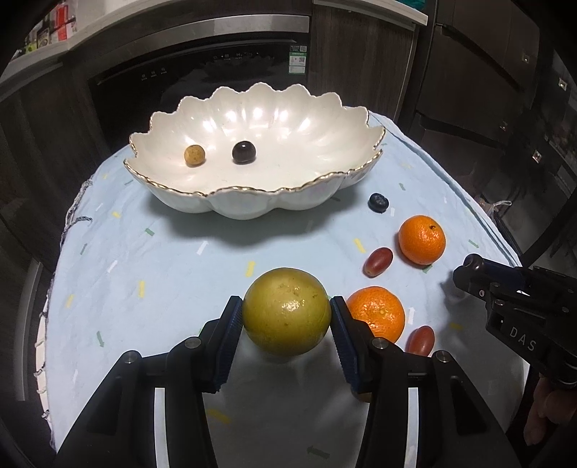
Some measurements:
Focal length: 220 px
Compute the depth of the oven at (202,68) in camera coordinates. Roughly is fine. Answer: The depth is 38 centimetres.
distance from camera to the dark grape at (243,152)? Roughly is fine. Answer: 24 centimetres.
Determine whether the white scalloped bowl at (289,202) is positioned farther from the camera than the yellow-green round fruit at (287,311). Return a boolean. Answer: True
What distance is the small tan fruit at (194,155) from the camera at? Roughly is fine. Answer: I'd estimate 23 centimetres.
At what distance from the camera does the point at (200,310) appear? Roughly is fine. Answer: Maybe 15 centimetres.
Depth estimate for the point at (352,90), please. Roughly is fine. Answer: I'd estimate 50 centimetres.
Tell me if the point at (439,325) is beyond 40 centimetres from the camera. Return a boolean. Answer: False
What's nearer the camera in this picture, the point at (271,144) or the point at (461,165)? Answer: The point at (271,144) is nearer the lens.
